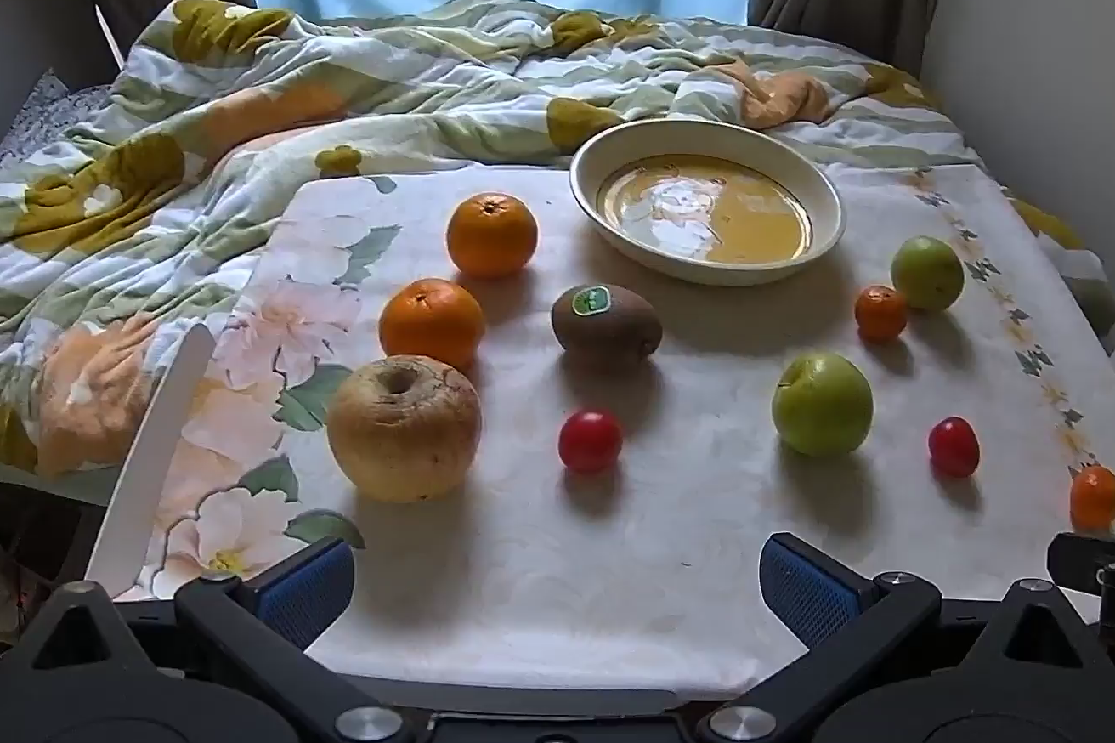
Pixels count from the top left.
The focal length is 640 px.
vertically in the picture, does the wrinkled yellow apple go down or up to reach the empty cream plate at column 706, row 207? Answer: up
Getting the empty cream plate at column 706, row 207 to the wrinkled yellow apple means moving it which way on screen, right or left? Answer: left
Which way along the image's horizontal axis does the kiwi need to go to meet the wrinkled yellow apple? Reply with left or right. Answer: left
